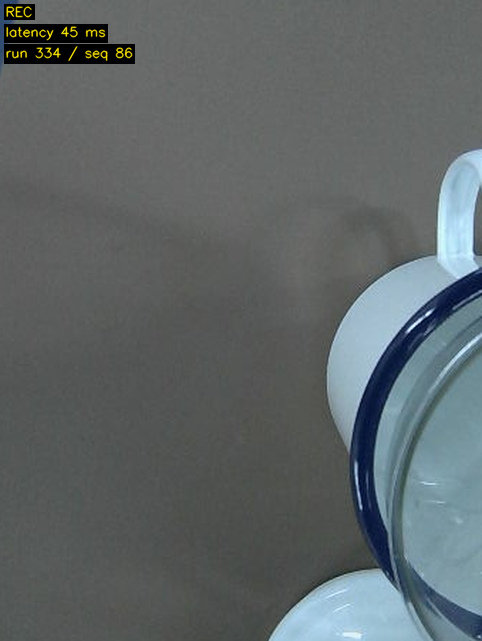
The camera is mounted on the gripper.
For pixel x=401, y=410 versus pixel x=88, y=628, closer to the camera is pixel x=401, y=410.
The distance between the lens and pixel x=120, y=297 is 266 mm.
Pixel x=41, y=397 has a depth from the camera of 272 mm.
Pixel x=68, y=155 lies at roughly 258 mm from the camera.
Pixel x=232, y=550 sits 280 mm from the camera.
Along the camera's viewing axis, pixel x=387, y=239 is 261 mm out.
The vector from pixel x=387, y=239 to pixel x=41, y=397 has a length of 153 mm.
